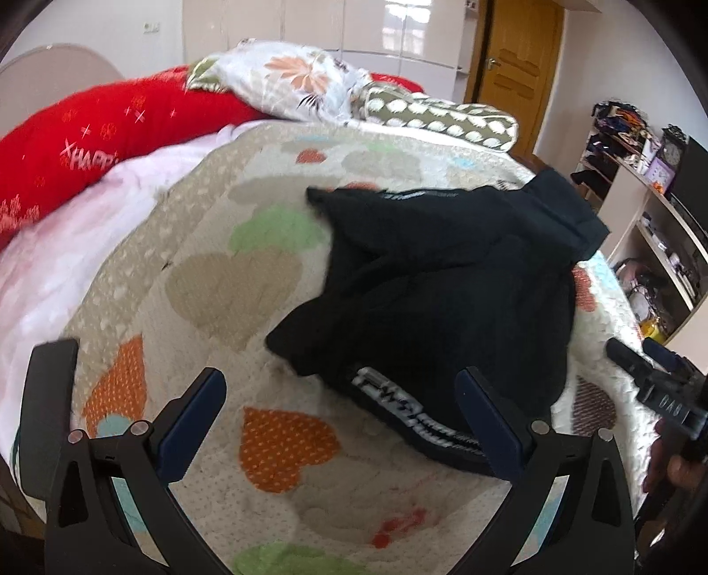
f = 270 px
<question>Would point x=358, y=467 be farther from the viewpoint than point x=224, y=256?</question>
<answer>No.</answer>
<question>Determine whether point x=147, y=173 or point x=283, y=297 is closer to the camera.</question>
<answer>Point x=283, y=297.</answer>
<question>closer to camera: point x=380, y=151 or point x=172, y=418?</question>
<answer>Point x=172, y=418.</answer>
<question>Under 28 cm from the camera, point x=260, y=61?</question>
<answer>No.</answer>
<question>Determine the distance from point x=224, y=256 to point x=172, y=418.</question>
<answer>20.0 cm.</answer>
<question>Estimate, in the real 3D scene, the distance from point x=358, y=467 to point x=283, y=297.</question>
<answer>13.9 cm.</answer>
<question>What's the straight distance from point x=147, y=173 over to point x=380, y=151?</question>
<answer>43.9 cm.</answer>
